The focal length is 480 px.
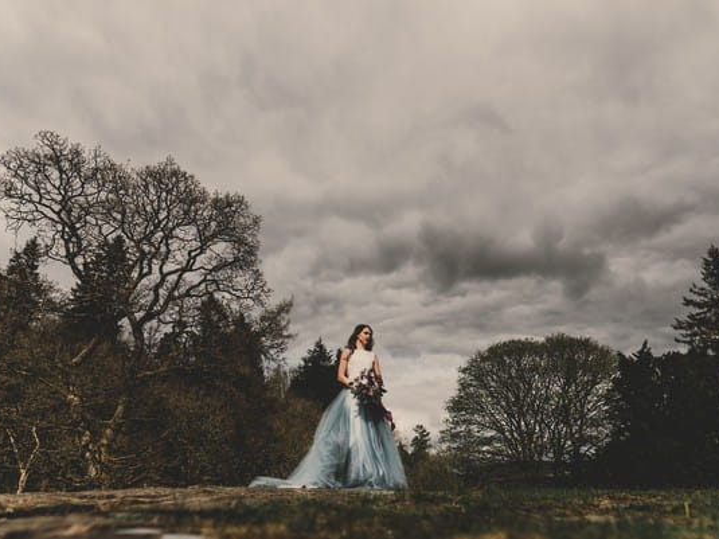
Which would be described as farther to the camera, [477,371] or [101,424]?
[477,371]

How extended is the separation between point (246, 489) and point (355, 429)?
8.31ft

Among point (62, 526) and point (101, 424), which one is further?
point (101, 424)

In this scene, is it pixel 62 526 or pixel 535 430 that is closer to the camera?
pixel 62 526

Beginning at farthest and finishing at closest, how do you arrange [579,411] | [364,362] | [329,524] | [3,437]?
[579,411]
[3,437]
[364,362]
[329,524]

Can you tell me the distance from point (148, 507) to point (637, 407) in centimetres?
1675

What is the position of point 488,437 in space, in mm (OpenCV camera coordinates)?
(10239, 13345, 37556)

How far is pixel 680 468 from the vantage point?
15203 mm

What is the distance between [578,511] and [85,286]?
19263mm

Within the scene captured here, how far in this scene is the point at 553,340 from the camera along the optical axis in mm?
38070

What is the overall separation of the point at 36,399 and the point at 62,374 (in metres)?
1.18

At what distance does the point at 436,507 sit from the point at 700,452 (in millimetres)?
14279

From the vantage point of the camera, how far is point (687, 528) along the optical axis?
4416mm

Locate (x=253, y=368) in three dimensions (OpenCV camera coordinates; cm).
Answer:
(-600, 564, 2700)

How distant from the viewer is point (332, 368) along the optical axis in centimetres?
5264

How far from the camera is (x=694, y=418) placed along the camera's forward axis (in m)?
15.4

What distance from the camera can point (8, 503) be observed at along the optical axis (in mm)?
5579

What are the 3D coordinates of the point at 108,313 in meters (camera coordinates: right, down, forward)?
(-10.26, 1.82, 19.58)

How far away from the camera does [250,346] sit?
76.3ft

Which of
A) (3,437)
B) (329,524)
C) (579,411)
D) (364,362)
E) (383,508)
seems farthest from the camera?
(579,411)

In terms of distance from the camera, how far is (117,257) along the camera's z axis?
65.4 feet

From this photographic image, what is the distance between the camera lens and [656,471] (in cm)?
1565

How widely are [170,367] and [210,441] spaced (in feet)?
12.4
